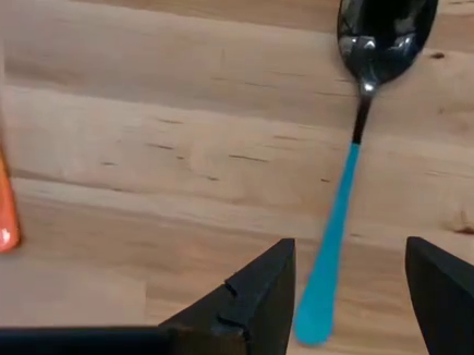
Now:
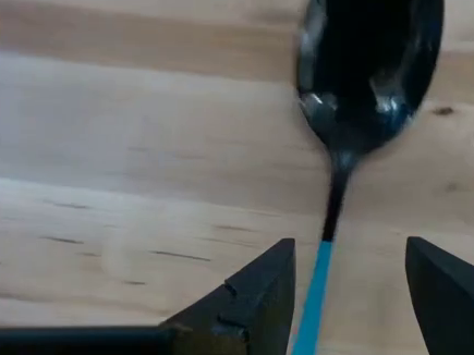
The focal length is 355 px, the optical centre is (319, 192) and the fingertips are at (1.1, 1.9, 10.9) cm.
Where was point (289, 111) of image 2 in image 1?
[329, 52]
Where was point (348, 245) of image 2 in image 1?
[369, 151]
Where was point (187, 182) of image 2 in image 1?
[254, 103]
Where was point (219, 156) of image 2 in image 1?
[277, 84]
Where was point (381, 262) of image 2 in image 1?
[393, 163]
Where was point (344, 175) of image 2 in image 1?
[368, 100]
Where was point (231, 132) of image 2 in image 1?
[287, 66]
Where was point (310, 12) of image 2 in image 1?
out of view
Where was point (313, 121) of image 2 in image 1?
[347, 59]
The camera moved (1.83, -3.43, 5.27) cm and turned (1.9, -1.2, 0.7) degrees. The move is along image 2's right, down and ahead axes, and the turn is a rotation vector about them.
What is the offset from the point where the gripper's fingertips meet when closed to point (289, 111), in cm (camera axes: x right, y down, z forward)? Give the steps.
Same point in image 1: (329, 52)
Lens distortion: small
Without the rotation = (329, 52) rotated by (-1.9, 1.2, -0.7) degrees = (335, 65)
Shift in x = 335 - 289 = 46 px
Pixels from centre = 335 - 319 = 16 px
Depth = (focal length * move right - pixels from centre * move ahead) / shift = (355 * 1.83 - 16 * 5.27) / 46 = (649.65 - 84.32) / 46 = 565.33 / 46 = 12.3 cm
Right of the camera = (x - centre x) * depth / focal length = (289 - 319) * 12.3 / 355 = -1.0 cm
Down from the camera = (y - centre y) * depth / focal length = (111 - 192) * 12.3 / 355 = -2.8 cm
From the fingertips = (right, down, depth) - fingertips = (-1.0, -2.8, 12.3) - (1.1, 1.9, 10.9) = (-2.1, -4.7, 1.4) cm
Would closing now pinch that exact spot? no
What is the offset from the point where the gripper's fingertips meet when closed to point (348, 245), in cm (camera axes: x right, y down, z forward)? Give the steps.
Same point in image 1: (369, 151)
Lens distortion: small
Without the rotation = (369, 151) rotated by (-1.9, 1.2, -0.7) degrees = (376, 162)
Shift in y = 162 - 245 = -83 px
Pixels from centre = 162 - 192 = -30 px
Depth = (focal length * move down - pixels from centre * move ahead) / shift = (355 * (-3.43) - (-30) * 5.27) / (-83) = (-1217.65 - (-158.1)) / (-83) = -1059.55 / (-83) = 12.8 cm
Right of the camera = (x - centre x) * depth / focal length = (348 - 319) * 12.8 / 355 = 1.0 cm
Down from the camera = (y - centre y) * depth / focal length = (245 - 192) * 12.8 / 355 = 1.9 cm
From the fingertips = (right, down, depth) - fingertips = (1.0, 1.9, 12.8) - (1.1, 1.9, 10.9) = (-0.1, 0.0, 1.9) cm
Would closing now pinch that exact spot? no
